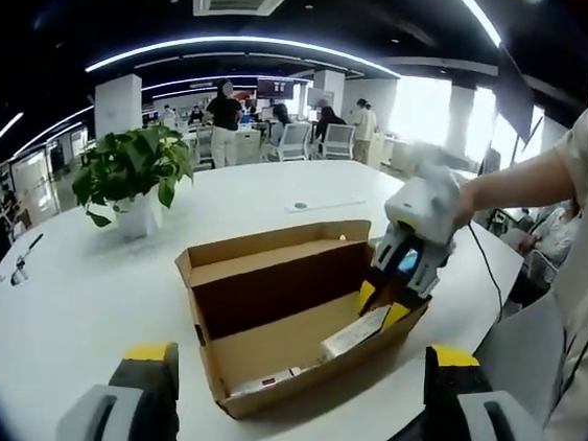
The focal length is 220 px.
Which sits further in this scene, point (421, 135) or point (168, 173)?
point (421, 135)

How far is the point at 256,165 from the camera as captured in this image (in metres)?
1.121

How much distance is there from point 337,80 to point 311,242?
6.256m

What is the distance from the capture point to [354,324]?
240 millimetres

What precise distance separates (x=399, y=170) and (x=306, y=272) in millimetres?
4824

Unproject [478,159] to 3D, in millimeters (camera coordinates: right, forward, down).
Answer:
(3506, 3016, -1316)

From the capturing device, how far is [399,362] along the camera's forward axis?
0.243 meters

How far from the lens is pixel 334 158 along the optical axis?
10.787ft

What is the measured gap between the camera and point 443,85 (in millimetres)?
3293

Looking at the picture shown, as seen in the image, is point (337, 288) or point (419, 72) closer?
point (337, 288)

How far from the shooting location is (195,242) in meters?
0.491

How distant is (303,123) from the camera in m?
2.688

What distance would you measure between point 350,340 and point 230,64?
6.575 meters

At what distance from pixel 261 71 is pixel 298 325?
702.0 cm

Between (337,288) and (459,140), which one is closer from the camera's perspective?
(337,288)

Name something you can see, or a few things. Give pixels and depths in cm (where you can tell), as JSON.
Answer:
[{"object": "potted green plant", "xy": [131, 170], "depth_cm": 38.1}, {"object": "white round table", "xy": [63, 286]}, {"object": "open brown cardboard shoe box", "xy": [273, 286], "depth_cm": 30.5}]

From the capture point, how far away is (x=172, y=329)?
0.278 m

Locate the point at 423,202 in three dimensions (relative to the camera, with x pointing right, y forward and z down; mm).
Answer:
(128, 191, -21)
